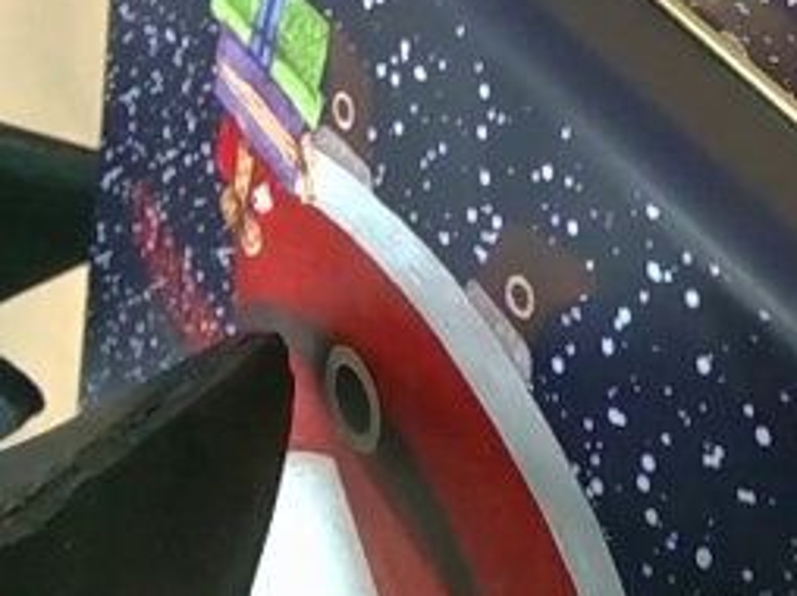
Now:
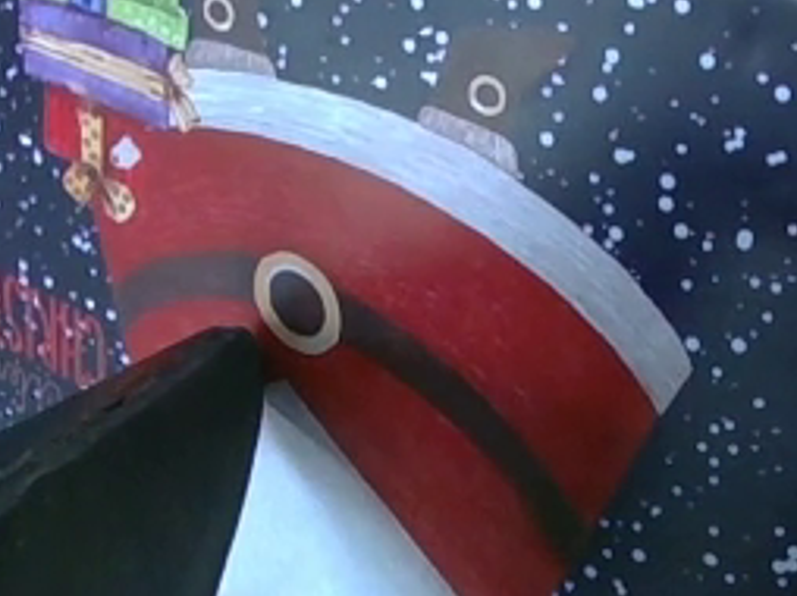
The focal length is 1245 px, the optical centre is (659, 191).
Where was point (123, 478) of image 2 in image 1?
on the gripper
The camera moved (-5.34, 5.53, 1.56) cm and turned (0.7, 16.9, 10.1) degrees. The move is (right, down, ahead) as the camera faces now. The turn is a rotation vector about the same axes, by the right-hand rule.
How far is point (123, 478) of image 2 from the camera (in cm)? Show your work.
Same point in image 1: it moves with the camera, so can't triangulate
Depth by eye ≈ 11.2 cm
